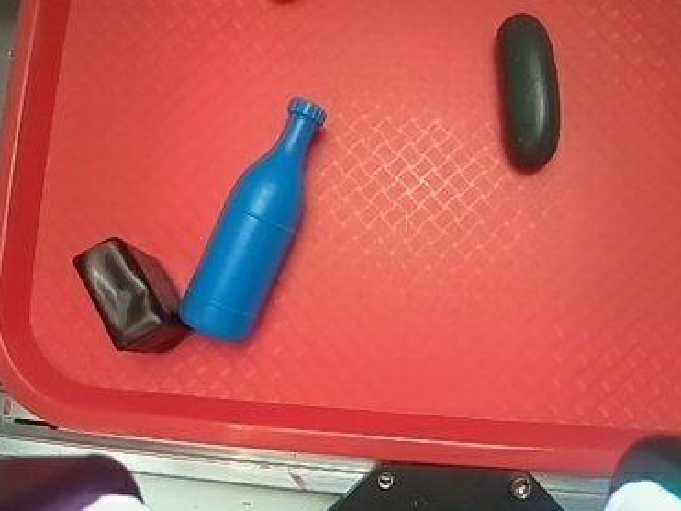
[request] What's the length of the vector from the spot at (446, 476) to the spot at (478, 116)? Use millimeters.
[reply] About 179 mm.
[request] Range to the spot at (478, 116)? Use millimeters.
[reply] About 311 mm.
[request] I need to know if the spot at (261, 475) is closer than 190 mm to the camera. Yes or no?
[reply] No.
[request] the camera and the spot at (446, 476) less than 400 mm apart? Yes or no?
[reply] Yes.
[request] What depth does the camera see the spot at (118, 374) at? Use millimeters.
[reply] About 303 mm.
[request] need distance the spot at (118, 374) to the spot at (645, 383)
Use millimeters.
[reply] About 261 mm.
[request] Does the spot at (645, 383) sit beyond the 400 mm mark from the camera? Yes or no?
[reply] No.
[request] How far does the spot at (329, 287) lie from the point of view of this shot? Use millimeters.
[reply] About 305 mm.
